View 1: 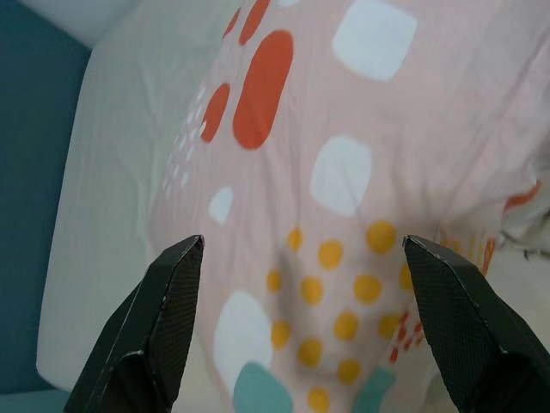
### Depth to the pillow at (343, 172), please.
Approximately 16.6 centimeters.

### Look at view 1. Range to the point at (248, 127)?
Roughly 21.0 centimeters from the viewpoint.

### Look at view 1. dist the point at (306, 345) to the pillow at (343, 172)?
approx 8.3 centimeters

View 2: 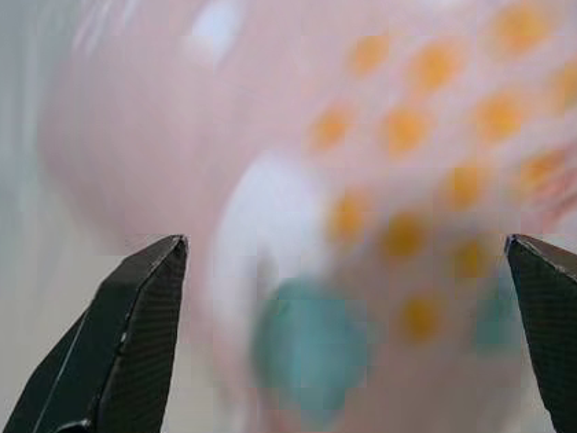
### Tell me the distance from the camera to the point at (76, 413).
The point at (76, 413) sits about 7.0 centimeters away.

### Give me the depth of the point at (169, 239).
Depth: 11.5 centimeters.

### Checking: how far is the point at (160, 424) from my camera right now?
About 9.4 centimeters.

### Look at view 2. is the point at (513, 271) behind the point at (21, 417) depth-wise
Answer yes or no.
Yes

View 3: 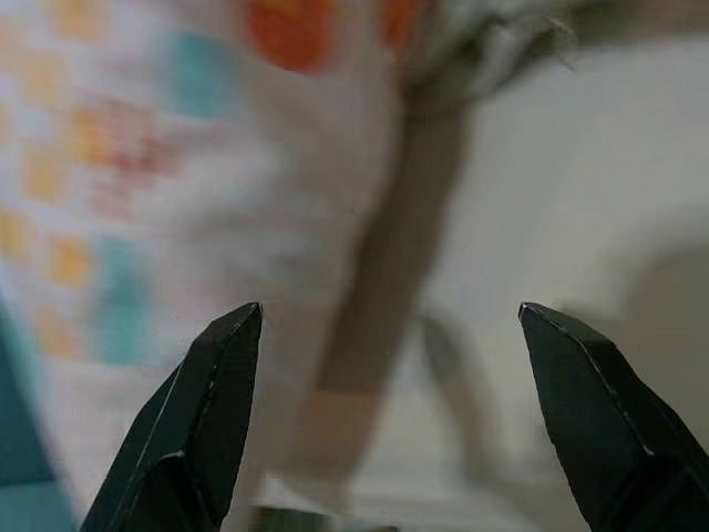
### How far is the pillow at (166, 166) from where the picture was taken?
It's about 13.5 centimeters away.

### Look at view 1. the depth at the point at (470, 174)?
About 15.3 centimeters.

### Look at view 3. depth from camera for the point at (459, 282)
I'd estimate 20.8 centimeters.

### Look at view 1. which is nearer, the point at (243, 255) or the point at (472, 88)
The point at (472, 88) is closer to the camera.

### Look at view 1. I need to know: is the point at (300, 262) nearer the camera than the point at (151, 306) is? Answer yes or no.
No

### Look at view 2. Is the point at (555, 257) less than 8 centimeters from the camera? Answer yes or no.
No

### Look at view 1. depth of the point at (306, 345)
It's roughly 16.1 centimeters from the lens.

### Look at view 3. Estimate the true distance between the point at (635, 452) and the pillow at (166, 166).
About 13.3 centimeters apart.

